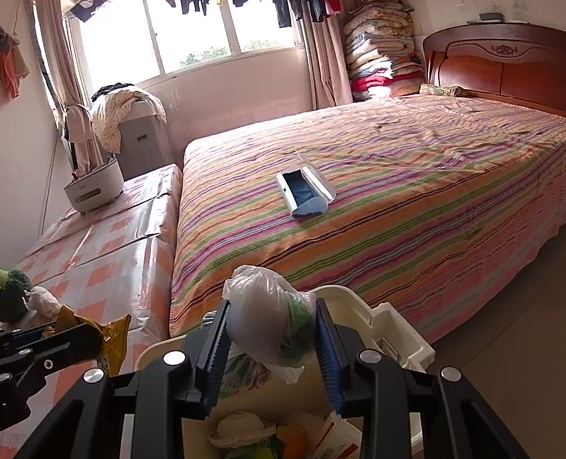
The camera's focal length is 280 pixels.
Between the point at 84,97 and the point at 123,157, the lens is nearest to the point at 84,97.
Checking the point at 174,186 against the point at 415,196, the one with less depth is the point at 415,196.
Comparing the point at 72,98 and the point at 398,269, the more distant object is the point at 72,98.
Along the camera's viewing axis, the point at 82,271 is 0.406m out.
